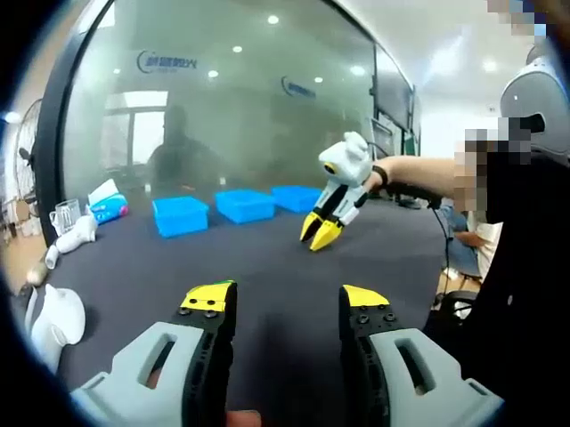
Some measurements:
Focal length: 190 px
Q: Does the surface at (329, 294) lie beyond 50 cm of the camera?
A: no
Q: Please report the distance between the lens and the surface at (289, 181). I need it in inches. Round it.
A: 36 in
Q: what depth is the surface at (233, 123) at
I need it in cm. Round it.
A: 66 cm
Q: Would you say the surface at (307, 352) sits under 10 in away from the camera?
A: yes
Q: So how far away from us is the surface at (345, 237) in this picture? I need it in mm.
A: 382 mm
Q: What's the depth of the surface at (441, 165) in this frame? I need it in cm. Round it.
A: 26 cm
